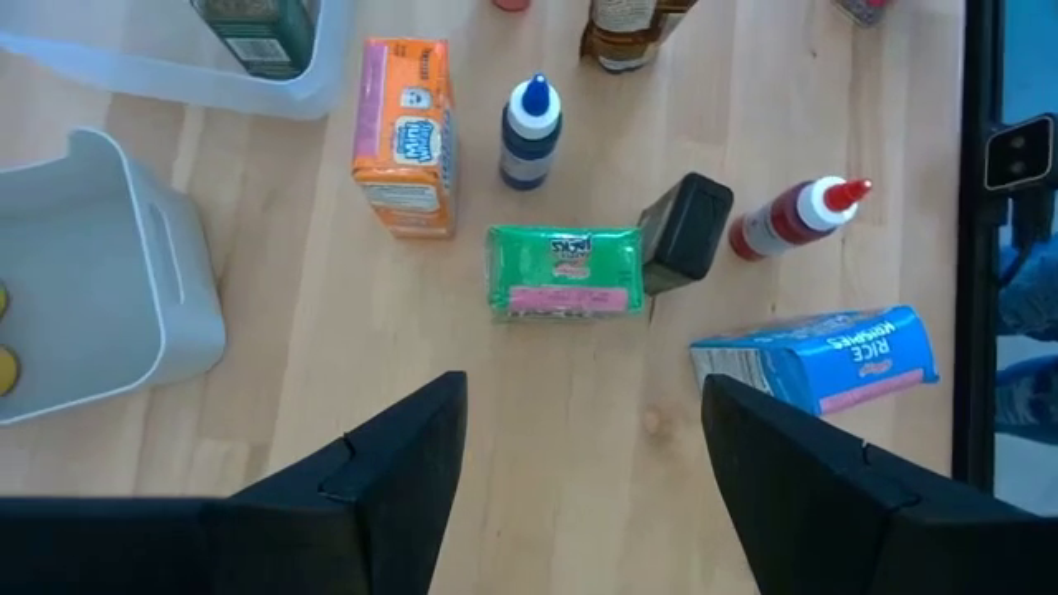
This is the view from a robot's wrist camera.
Which is closer to the camera if you compare the red-capped bottle at pixel (817,205) and the white bin at pixel (111,324)?
Answer: red-capped bottle
Determine the physical width of the green packet. Measure in mm. Just the number.
Answer: 40
longest dimension the green packet
Measure in mm. Just the number.
Answer: 71
Report the depth value at the green packet. Measure in mm. Just the number.
Answer: 242
What gripper opening do I need for the red-capped bottle at pixel (817,205)? Measure in mm. Just the number.
Answer: 33
